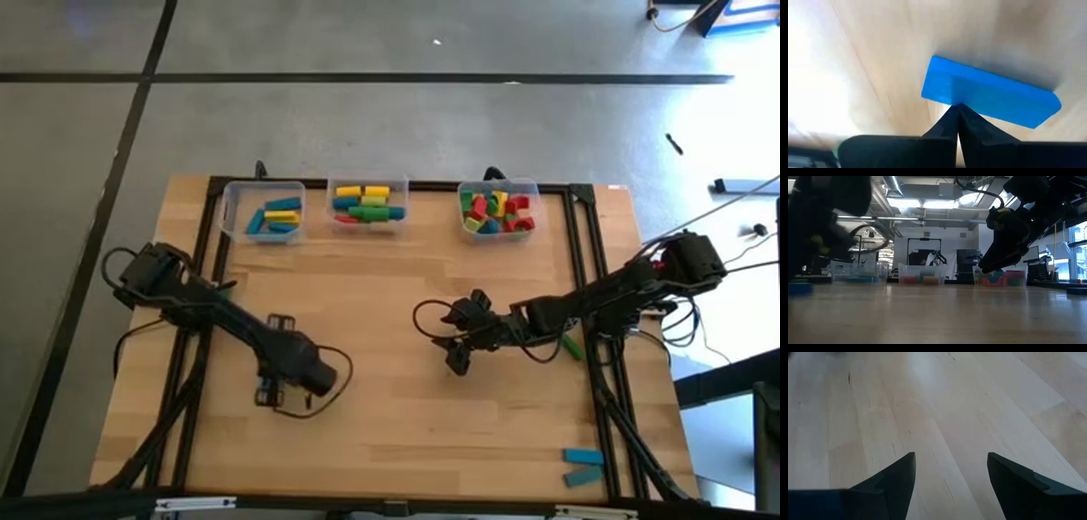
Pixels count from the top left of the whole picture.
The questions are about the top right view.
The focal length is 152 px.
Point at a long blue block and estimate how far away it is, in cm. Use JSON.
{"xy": [989, 95], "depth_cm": 10.1}
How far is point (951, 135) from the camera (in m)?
0.062
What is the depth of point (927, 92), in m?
0.107
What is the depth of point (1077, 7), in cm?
7.2
